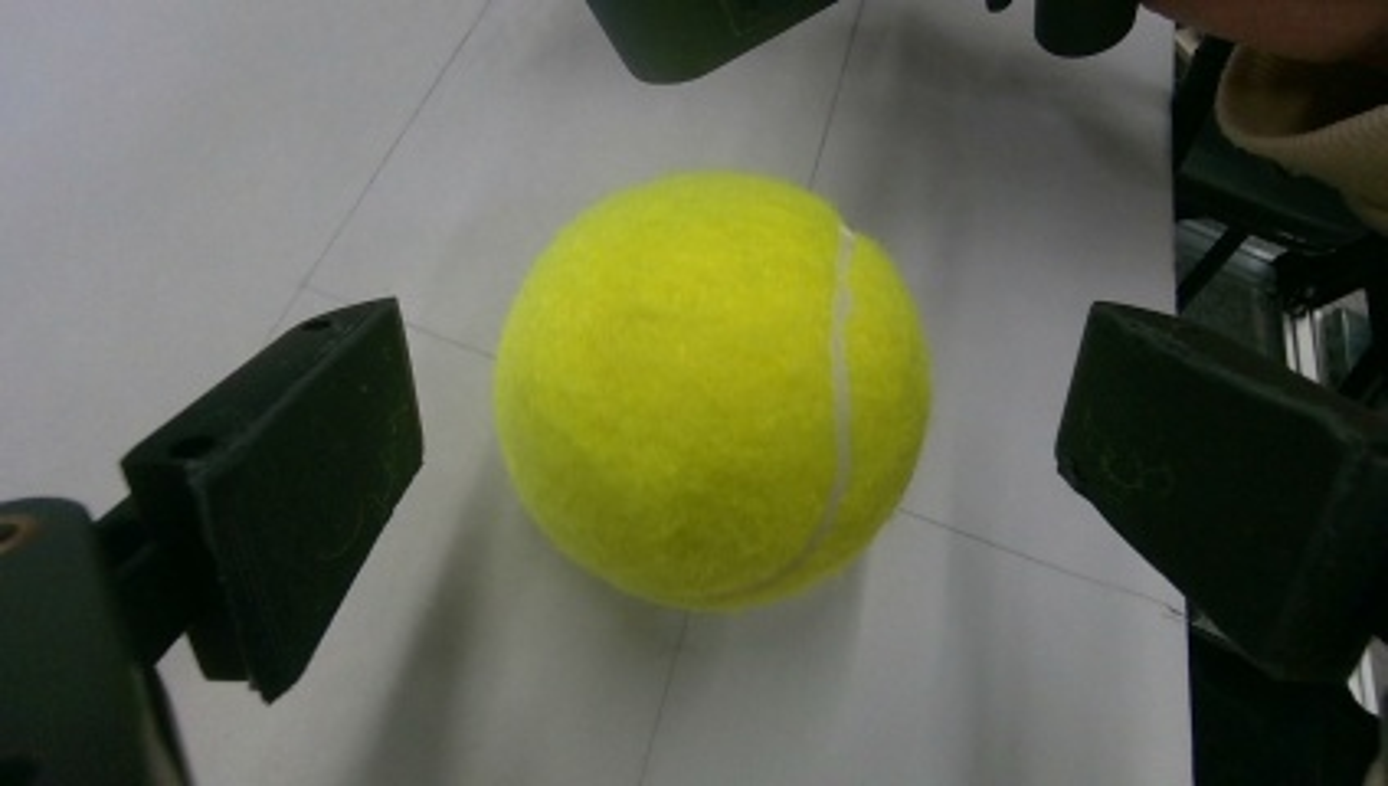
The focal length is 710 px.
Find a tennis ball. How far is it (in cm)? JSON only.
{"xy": [712, 391], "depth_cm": 8.5}
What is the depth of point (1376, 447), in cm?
6.1
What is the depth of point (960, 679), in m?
0.140
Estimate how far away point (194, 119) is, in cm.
15.0
